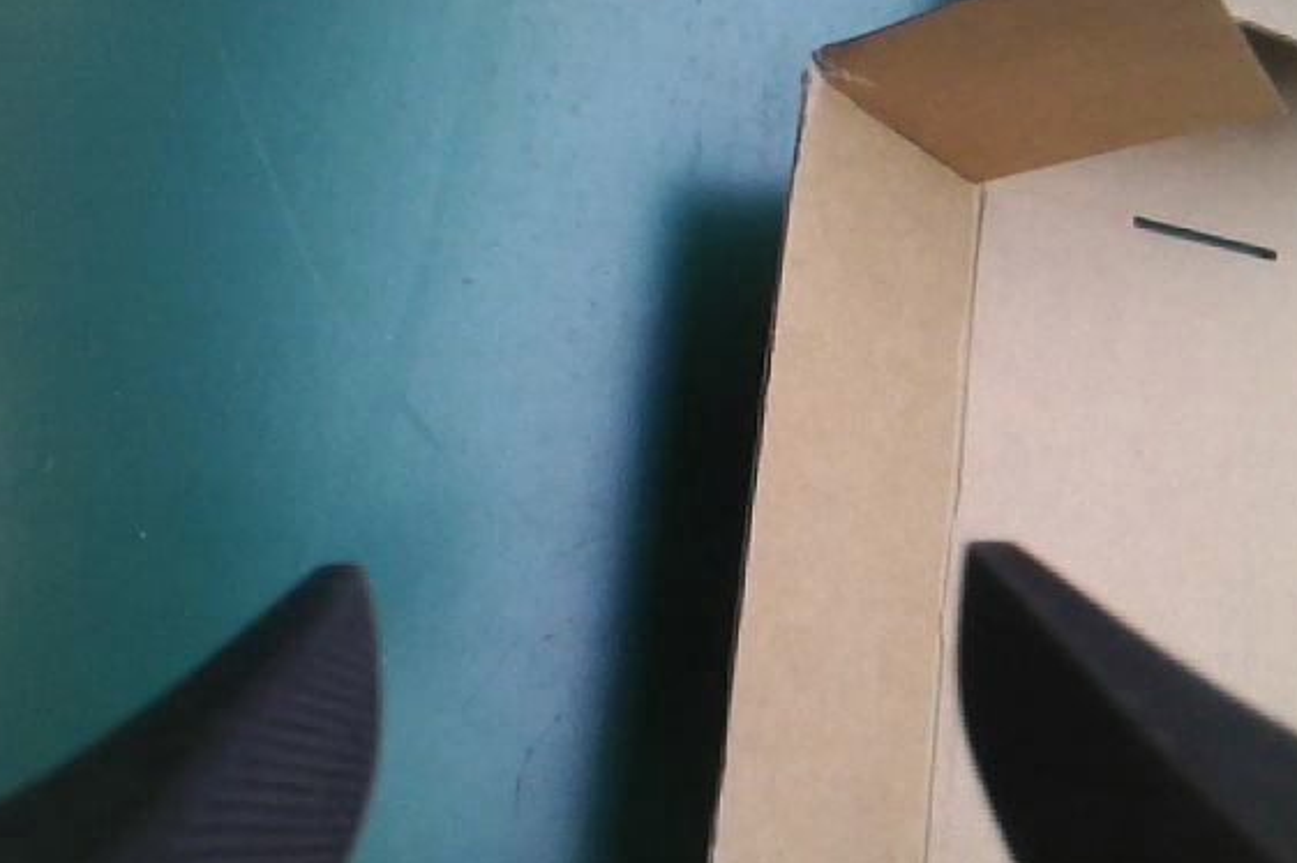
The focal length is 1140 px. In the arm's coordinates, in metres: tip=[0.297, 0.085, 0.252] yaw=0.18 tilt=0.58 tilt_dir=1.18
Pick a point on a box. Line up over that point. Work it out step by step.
Box: at (1088, 326)
Spot straight below the gripper: (423, 550)
Error right in the image ≈ 0.212 m
Error up in the image ≈ 0.061 m
Image right, in the arm's axes = (cos(yaw), sin(yaw)) = (cos(0.18), sin(0.18)) = (0.984, 0.179)
Image up, in the arm's axes = (-sin(yaw), cos(yaw)) = (-0.179, 0.984)
Move = error right · image right + error up · image up = 0.212 · (0.984, 0.179) + 0.061 · (-0.179, 0.984) = (0.198, 0.098) m
Target = tip + move = (0.297, 0.085) + (0.198, 0.098) = (0.495, 0.183) m
Distance to move = √(0.198² + 0.098²) = 0.221 m
Lined up before the move (within 0.02 m)? 0.221 ≥ 0.02, so no
